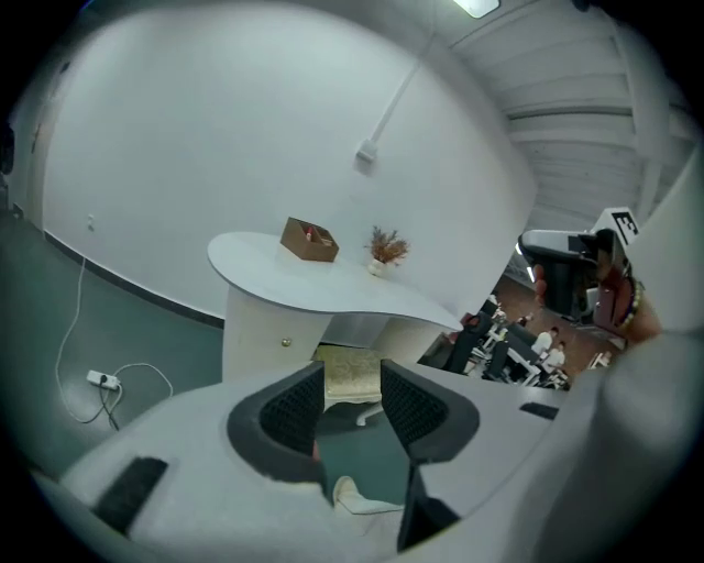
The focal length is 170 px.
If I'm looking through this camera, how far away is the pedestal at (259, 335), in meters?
Around 0.412m.
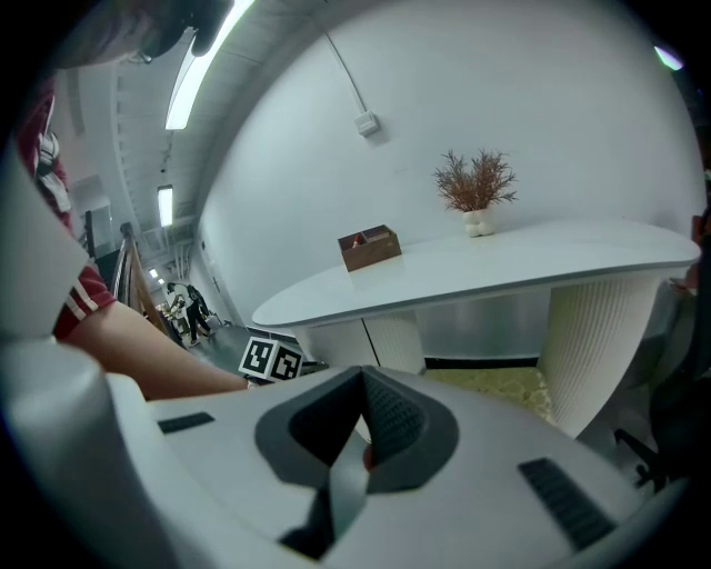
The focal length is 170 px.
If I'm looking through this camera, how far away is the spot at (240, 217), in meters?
Around 1.412m.
